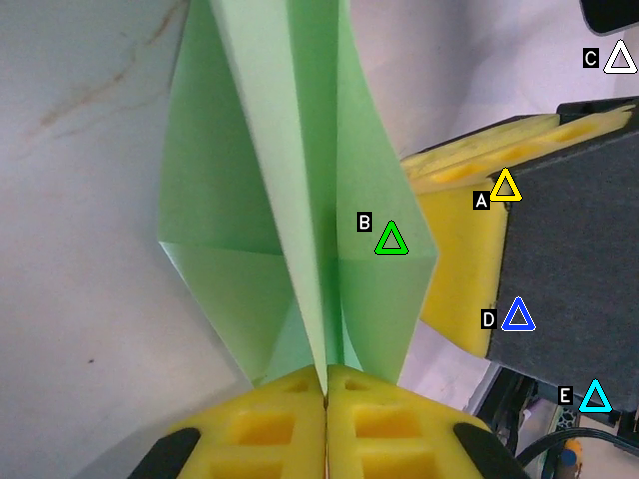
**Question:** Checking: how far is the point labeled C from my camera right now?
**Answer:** ~377 mm.

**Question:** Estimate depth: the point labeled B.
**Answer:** ~72 mm.

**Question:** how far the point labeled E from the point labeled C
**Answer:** ~436 mm.

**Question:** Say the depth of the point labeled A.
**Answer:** ~66 mm.

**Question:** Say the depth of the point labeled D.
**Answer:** ~71 mm.

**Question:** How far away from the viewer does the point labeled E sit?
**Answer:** ~76 mm.

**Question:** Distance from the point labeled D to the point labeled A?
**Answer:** ~24 mm.

